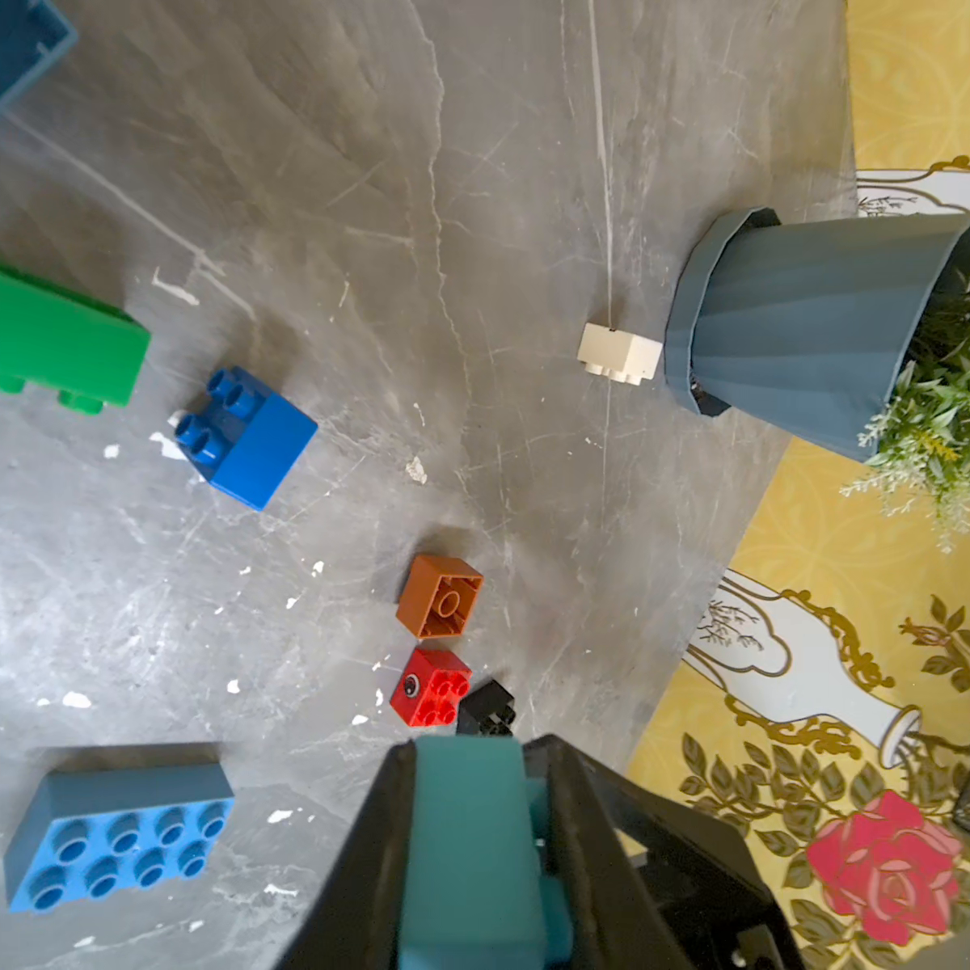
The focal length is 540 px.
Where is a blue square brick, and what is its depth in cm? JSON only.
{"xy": [250, 438], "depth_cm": 15.9}
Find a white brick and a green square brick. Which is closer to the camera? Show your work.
White brick: pixel (617, 353), depth: about 28.6 cm
Green square brick: pixel (52, 345), depth: about 12.2 cm
Compare the depths: 12.2 < 28.6
Answer: green square brick
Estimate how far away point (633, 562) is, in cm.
44.0
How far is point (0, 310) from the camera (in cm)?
11.4
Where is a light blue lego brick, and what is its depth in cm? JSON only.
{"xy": [472, 838], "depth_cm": 7.7}
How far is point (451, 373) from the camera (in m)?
0.246
